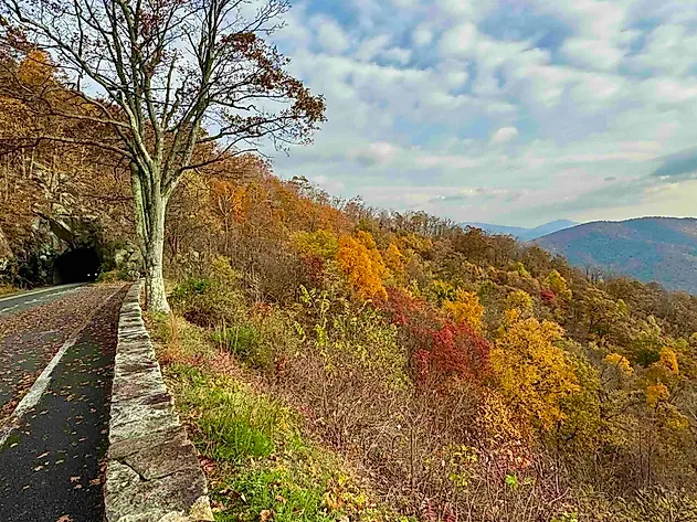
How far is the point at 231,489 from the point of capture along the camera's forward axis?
328cm

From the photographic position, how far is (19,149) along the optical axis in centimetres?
1055

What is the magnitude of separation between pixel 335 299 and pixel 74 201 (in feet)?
87.6

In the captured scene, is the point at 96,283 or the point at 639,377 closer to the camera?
the point at 96,283

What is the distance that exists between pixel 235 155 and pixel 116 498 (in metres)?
10.7

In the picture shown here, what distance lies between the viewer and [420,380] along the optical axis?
65.2ft

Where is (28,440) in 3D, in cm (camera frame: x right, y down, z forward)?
(-316, 178, 429)

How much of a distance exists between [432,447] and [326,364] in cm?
263

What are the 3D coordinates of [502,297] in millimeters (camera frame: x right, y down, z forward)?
(18249, 4343, 54051)

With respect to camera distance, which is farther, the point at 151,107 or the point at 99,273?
the point at 99,273

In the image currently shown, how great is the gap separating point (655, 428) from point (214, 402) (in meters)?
29.8

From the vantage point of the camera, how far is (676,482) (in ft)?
65.5

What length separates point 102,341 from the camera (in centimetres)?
901

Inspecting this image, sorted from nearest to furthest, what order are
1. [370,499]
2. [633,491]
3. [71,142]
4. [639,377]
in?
[370,499] → [71,142] → [633,491] → [639,377]

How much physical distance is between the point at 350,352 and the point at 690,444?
25.4m

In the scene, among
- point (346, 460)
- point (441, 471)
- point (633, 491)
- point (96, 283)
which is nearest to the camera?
point (346, 460)

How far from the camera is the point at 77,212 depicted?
114 feet

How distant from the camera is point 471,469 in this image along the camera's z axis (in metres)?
6.94

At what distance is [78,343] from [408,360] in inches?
624

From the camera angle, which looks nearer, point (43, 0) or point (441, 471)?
point (441, 471)

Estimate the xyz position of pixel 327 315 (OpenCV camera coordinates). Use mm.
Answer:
(-931, 2339, 19307)

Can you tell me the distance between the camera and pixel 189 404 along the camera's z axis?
15.8 feet

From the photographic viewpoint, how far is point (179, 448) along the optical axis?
307cm
